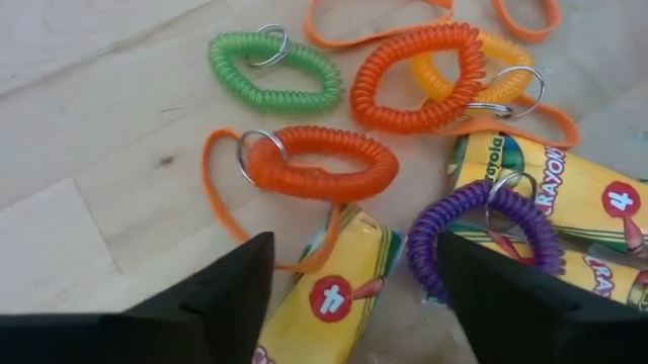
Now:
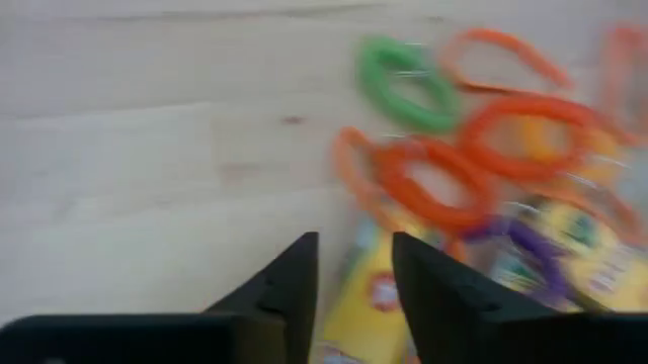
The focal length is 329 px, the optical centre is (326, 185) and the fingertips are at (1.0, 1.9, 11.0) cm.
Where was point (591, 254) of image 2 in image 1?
[522, 177]
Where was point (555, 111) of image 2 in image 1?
[439, 40]
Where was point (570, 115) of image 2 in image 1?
[457, 38]
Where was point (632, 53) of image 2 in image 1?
out of view
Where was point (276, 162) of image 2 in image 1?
[164, 211]
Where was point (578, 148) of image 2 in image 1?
[477, 70]
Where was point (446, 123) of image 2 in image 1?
[328, 98]
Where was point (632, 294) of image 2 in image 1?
[576, 204]
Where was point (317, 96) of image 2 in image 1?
[184, 124]
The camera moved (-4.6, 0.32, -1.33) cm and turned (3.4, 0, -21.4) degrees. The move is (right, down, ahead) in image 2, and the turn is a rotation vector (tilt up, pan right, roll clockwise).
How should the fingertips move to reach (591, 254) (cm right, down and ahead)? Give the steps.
Same point in image 1: (522, 177)
Lens distortion: small
Corrected for the turn = (522, 177) rotated by (-3.4, 0, 21.4) degrees = (509, 269)
Shift in x = 509 - 591 = -82 px
Pixels from centre = 509 - 326 = 183 px
Depth = (focal length * move right - pixels from centre * move ahead) / shift = (329 * (-4.6) - 183 * (-1.33)) / (-82) = (-1513.4 - (-243.39)) / (-82) = -1270.01 / (-82) = 15.5 cm
Right of the camera: about 12.7 cm
Down from the camera: about 3.3 cm
Offset = (right, down, depth) - fingertips = (12.7, 3.3, 15.5) - (1.0, 1.9, 11.0) = (11.7, 1.4, 4.5) cm
Between the fingers? no
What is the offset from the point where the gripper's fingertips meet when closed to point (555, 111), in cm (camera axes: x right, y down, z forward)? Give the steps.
Same point in image 1: (439, 40)
Lens distortion: small
Corrected for the turn = (439, 40) rotated by (-3.4, 0, 21.4) degrees = (477, 112)
Shift in x = 477 - 555 = -78 px
Pixels from centre = 477 - 326 = 151 px
Depth = (focal length * move right - pixels from centre * move ahead) / shift = (329 * (-4.6) - 151 * (-1.33)) / (-78) = (-1513.4 - (-200.83)) / (-78) = -1312.57 / (-78) = 16.8 cm
Right of the camera = (x - centre x) * depth / focal length = (555 - 326) * 16.8 / 329 = 11.7 cm
Down from the camera = (y - centre y) * depth / focal length = (111 - 185) * 16.8 / 329 = -3.8 cm
Offset = (right, down, depth) - fingertips = (11.7, -3.8, 16.8) - (1.0, 1.9, 11.0) = (10.7, -5.7, 5.8) cm
Between the fingers? no
